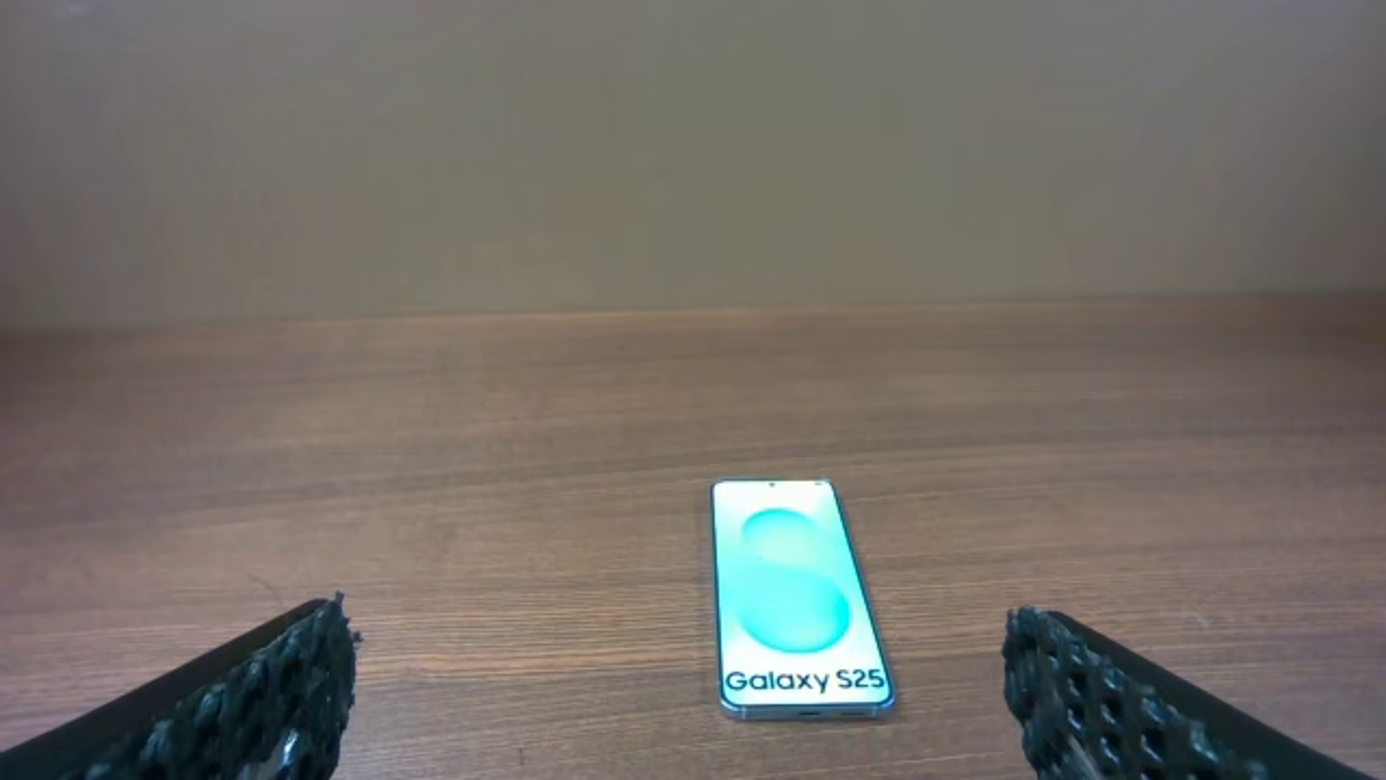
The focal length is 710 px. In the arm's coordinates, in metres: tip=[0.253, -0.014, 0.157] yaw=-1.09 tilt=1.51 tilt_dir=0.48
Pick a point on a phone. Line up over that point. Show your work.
Phone: at (802, 653)
Where the gripper would land: below the picture
Offset right in the picture ≈ 0.048 m
Offset up in the picture ≈ 0.136 m
Picture right, in the arm's axes = (cos(yaw), sin(yaw)) = (cos(-1.09), sin(-1.09)) = (0.462, -0.887)
Picture up, in the arm's axes = (-sin(yaw), cos(yaw)) = (0.887, 0.462)
Move = offset right * picture right + offset up * picture up = 0.048 * (0.462, -0.887) + 0.136 * (0.887, 0.462) = (0.143, 0.020) m
New position = tip + move = (0.253, -0.014) + (0.143, 0.020) = (0.396, 0.006) m
Length of the move = sqrt(0.143^2 + 0.020^2) = 0.144 m
Lined up already (within 0.02 m)? 0.144 >= 0.02, so no
